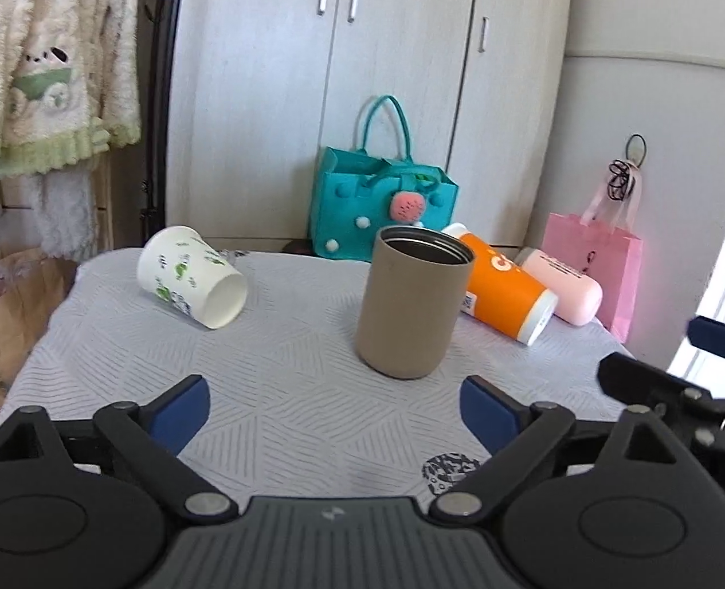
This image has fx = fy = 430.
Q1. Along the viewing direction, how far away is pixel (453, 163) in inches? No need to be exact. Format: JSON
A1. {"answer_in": 43}

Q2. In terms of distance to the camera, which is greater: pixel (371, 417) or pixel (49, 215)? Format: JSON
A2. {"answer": "pixel (49, 215)"}

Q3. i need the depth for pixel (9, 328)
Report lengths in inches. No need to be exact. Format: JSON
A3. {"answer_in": 27}

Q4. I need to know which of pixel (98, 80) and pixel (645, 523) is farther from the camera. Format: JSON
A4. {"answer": "pixel (98, 80)"}

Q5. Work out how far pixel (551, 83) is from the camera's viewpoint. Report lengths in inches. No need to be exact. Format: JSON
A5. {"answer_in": 42}

